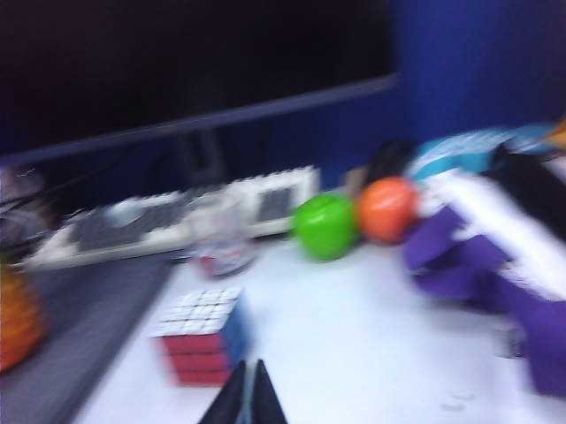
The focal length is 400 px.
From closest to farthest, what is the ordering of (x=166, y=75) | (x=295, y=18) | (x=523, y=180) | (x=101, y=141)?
(x=523, y=180), (x=295, y=18), (x=166, y=75), (x=101, y=141)

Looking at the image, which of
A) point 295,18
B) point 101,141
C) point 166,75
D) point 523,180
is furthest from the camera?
point 101,141

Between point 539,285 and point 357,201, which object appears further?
point 357,201

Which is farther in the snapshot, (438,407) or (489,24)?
(489,24)

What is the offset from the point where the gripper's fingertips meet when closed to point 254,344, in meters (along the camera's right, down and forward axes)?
(-0.023, 0.089, 0.283)

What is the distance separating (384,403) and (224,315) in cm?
13.9

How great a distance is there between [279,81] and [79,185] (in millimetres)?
459

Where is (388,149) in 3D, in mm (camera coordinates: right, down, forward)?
(138, -84, 553)

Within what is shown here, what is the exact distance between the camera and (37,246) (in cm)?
67.4

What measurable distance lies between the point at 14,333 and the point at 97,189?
41.6cm

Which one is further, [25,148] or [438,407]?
[25,148]

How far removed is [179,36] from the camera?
500 millimetres

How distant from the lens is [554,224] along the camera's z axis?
0.331 m

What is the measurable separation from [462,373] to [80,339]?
1.170 feet

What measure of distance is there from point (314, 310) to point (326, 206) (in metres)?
0.124

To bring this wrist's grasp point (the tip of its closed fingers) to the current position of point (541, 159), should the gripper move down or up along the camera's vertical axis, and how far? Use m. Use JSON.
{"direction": "up", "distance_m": 0.091}

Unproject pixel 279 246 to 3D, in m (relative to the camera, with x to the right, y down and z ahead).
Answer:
(-0.011, 0.049, 0.548)

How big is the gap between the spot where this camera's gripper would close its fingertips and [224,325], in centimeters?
24.0

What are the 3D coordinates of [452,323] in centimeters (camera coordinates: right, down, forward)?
(14.1, 9.7, 34.8)

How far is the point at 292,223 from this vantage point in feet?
1.595

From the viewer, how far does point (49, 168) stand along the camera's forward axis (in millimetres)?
711

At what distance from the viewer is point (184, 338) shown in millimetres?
324

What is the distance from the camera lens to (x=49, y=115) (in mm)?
561

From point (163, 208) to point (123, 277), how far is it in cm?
15.6

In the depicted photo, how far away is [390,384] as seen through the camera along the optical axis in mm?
304

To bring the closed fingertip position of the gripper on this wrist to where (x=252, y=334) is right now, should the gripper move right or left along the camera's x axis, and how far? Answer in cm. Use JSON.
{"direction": "left", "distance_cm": 2.6}

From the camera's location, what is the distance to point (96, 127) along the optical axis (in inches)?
22.14
